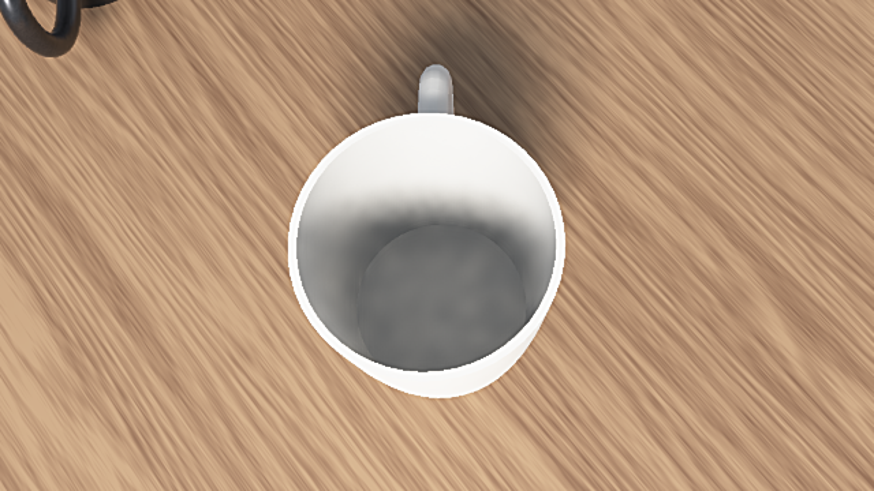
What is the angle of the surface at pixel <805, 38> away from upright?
90 deg.

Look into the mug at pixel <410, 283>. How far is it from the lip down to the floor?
3.9 inches.

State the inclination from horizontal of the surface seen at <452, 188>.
88 deg.

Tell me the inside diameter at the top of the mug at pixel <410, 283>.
2.9 inches.

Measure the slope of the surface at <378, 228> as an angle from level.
87 deg.

